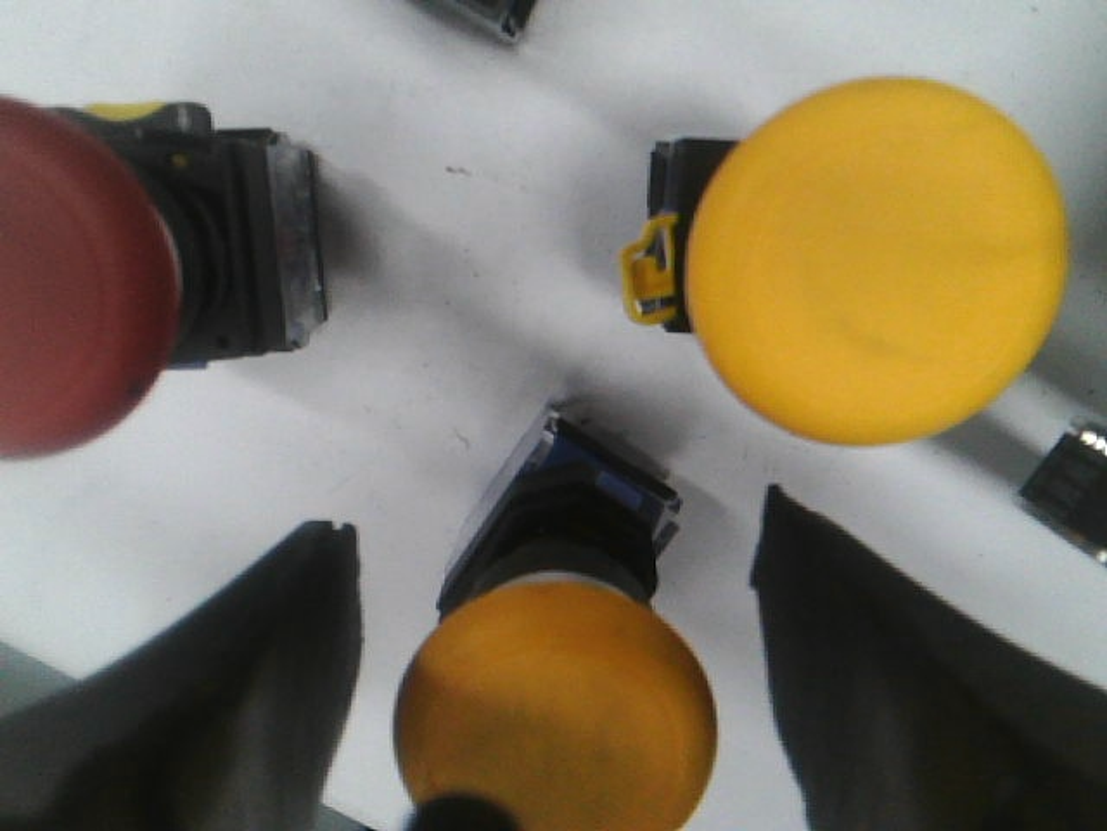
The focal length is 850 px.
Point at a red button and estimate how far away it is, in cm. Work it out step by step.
Pixel: (90, 293)
Opposite edges: (89, 135), (89, 438)
Size in the image = 438 - 135 = 303 px
Real size ≈ 3.2 cm
Distance from the camera = focal length × real size / size in the image = 850 × 3.2 / 303 = 9.0 cm
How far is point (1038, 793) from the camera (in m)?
0.062
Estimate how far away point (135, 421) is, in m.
0.170
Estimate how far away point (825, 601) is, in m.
0.103
